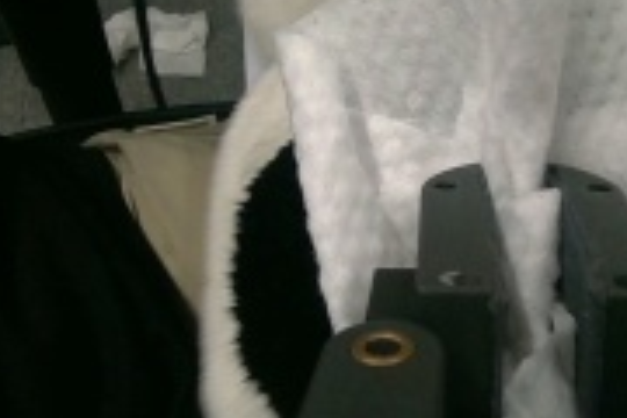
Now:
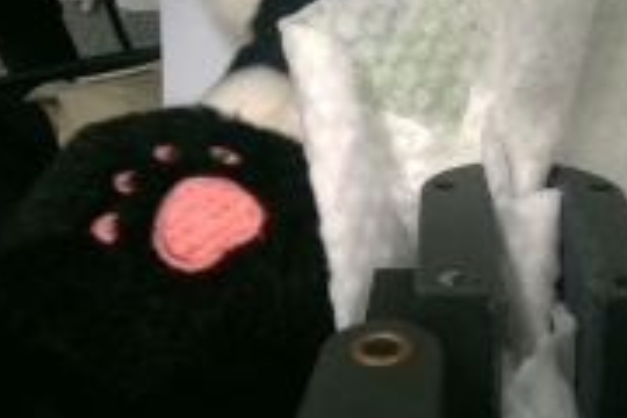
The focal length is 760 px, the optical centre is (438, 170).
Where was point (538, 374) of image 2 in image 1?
moved
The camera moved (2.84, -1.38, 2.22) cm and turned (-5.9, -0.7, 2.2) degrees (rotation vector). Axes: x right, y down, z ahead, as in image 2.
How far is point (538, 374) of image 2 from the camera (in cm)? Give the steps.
Match in image 1: it moved, so can't triangulate
Depth ≈ 8.9 cm
